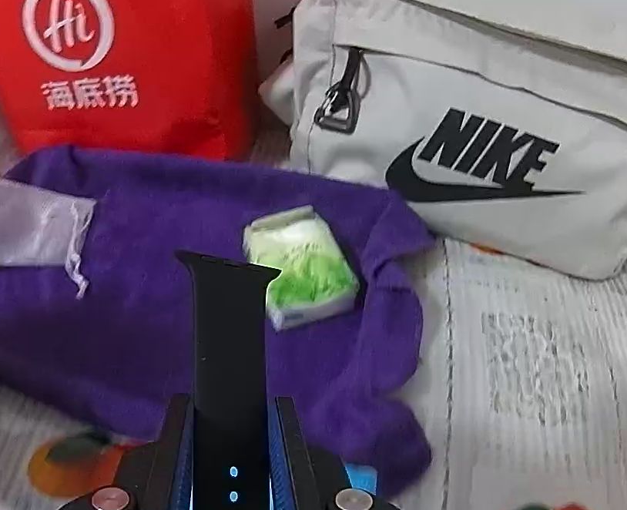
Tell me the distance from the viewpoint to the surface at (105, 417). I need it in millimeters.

The surface at (105, 417) sits about 225 mm away.

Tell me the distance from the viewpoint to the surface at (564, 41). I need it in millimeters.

The surface at (564, 41) sits about 272 mm away.

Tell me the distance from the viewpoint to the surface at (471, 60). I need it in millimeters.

The surface at (471, 60) sits about 294 mm away.

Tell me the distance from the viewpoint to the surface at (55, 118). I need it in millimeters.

The surface at (55, 118) sits about 370 mm away.

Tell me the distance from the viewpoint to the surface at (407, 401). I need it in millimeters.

The surface at (407, 401) sits about 258 mm away.

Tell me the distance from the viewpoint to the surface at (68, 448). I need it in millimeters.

The surface at (68, 448) sits about 226 mm away.

